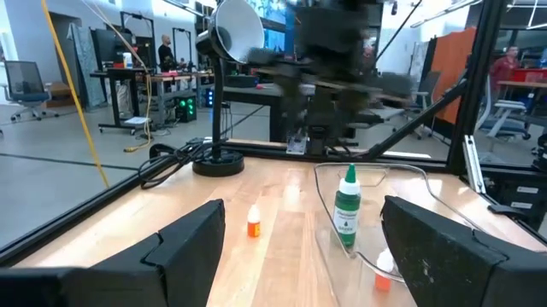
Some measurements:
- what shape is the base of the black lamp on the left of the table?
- it's round, like a flat disc.
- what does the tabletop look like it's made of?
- light-coloured wood
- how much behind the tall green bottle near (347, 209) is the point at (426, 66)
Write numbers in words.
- Three hundred ninety centimetres
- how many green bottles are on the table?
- there's just one green bottle.
